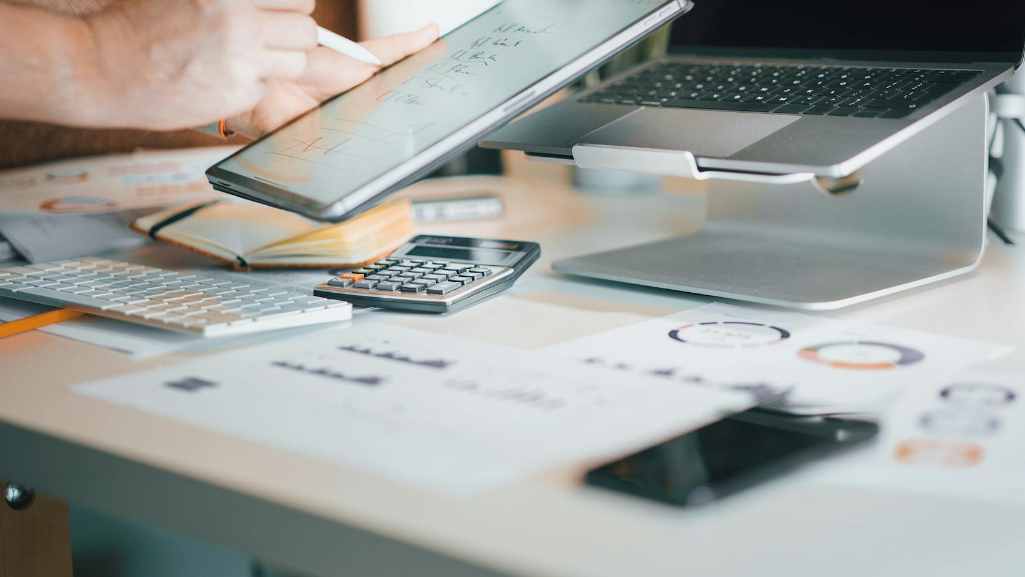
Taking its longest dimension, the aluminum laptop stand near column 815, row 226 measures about 247 mm.
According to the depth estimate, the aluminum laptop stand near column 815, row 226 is 956 mm from the camera.
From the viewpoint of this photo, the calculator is 844 mm away.
